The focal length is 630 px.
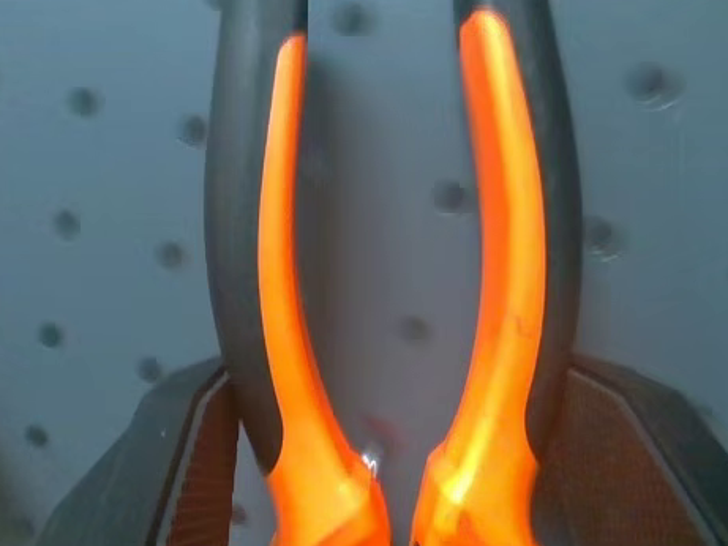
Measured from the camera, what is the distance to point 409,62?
101mm

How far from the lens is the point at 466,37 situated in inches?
3.33

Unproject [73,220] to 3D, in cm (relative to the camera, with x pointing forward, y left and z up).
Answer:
(11.7, 5.6, 1.0)

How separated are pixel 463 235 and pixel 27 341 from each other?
0.090 m

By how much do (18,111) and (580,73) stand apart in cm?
10.0

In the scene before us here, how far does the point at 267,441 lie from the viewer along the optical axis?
0.083 meters

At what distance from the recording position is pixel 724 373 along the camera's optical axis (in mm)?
100

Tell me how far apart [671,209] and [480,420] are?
0.145 ft

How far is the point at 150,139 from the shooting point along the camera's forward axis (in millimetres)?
111

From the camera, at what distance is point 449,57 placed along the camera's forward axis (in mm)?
100

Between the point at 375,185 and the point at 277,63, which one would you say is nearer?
the point at 277,63

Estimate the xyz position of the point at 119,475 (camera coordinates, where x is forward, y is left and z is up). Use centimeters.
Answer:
(6.6, 2.7, -2.2)

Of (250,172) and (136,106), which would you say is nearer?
(250,172)

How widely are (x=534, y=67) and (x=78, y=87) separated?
0.265 ft

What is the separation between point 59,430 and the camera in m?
0.124

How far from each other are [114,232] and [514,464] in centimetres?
8.1

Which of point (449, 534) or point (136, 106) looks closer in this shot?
point (449, 534)

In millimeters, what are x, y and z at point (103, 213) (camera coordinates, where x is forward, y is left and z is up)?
(115, 49, 11)

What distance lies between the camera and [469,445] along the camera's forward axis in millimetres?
86

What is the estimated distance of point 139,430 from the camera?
0.073 m
